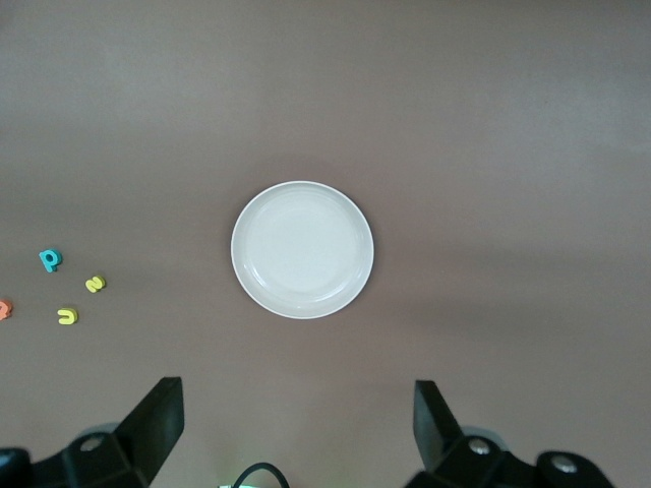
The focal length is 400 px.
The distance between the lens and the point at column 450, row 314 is 59.0 cm.
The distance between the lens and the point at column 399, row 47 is 50.4 cm.
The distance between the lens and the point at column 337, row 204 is 54.3 cm.
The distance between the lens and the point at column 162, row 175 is 55.0 cm.
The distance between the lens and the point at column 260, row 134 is 53.4 cm.
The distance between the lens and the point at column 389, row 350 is 60.7 cm.
